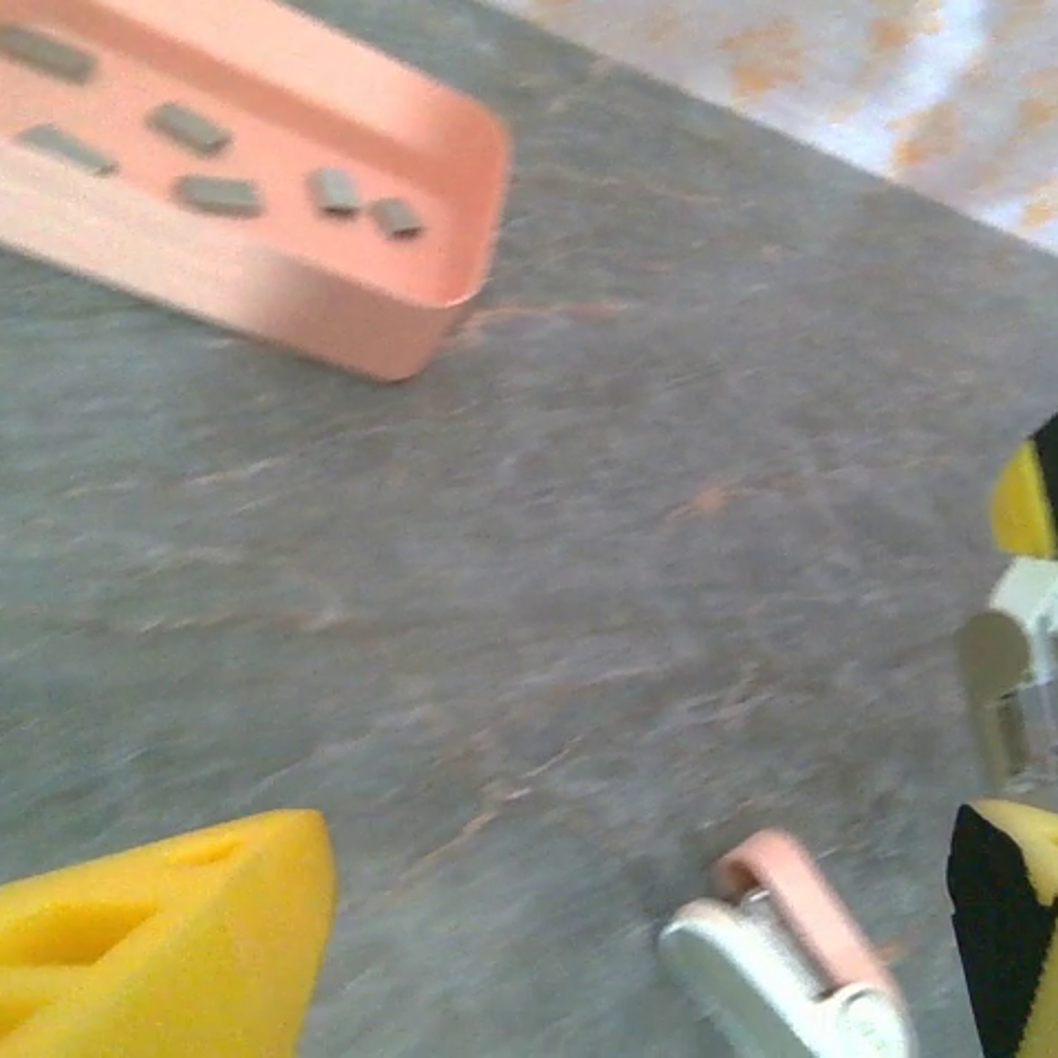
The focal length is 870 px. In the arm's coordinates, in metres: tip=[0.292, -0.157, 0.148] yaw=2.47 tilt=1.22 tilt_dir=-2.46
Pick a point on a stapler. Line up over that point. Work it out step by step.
Stapler: at (790, 970)
Going straight down, the gripper lands at: (331, 1052)
Gap right in the picture: about 0.103 m
Gap up in the picture: about 0.022 m
Picture right, in the arm's axes = (cos(yaw), sin(yaw)) = (cos(2.47), sin(2.47)) = (-0.783, 0.622)
Picture up, in the arm's axes = (-sin(yaw), cos(yaw)) = (-0.622, -0.783)
Move = gap right * picture right + gap up * picture up = 0.103 * (-0.783, 0.622) + 0.022 * (-0.622, -0.783) = (-0.094, 0.047) m
Goal = tip + move = (0.292, -0.157) + (-0.094, 0.047) = (0.198, -0.110) m
Distance to move = sqrt((-0.094)^2 + 0.047^2) = 0.105 m
Lined up before the move (within 0.02 m)? 0.105 >= 0.02, so no
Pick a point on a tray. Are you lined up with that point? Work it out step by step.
Tray: at (309, 309)
Going straight down, the gripper lands at: (331, 1052)
Gap right in the picture: about -0.057 m
Gap up in the picture: about 0.189 m
Picture right, in the arm's axes = (cos(yaw), sin(yaw)) = (cos(2.47), sin(2.47)) = (-0.783, 0.622)
Picture up, in the arm's axes = (-sin(yaw), cos(yaw)) = (-0.622, -0.783)
Move = gap right * picture right + gap up * picture up = -0.057 * (-0.783, 0.622) + 0.189 * (-0.622, -0.783) = (-0.073, -0.183) m
Goal = tip + move = (0.292, -0.157) + (-0.073, -0.183) = (0.219, -0.340) m
Distance to move = sqrt((-0.073)^2 + (-0.183)^2) = 0.197 m
Lined up (within 0.02 m)? 0.197 >= 0.02, so no
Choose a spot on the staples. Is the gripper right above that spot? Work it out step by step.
Staples: at (217, 195)
Going straight down, the gripper lands at: (331, 1052)
Gap right in the picture: about -0.100 m
Gap up in the picture: about 0.249 m
Picture right, in the arm's axes = (cos(yaw), sin(yaw)) = (cos(2.47), sin(2.47)) = (-0.783, 0.622)
Picture up, in the arm's axes = (-sin(yaw), cos(yaw)) = (-0.622, -0.783)
Move = gap right * picture right + gap up * picture up = -0.100 * (-0.783, 0.622) + 0.249 * (-0.622, -0.783) = (-0.077, -0.257) m
Goal = tip + move = (0.292, -0.157) + (-0.077, -0.257) = (0.215, -0.414) m
Distance to move = sqrt((-0.077)^2 + (-0.257)^2) = 0.268 m
Lined up (within 0.02 m)? 0.268 >= 0.02, so no
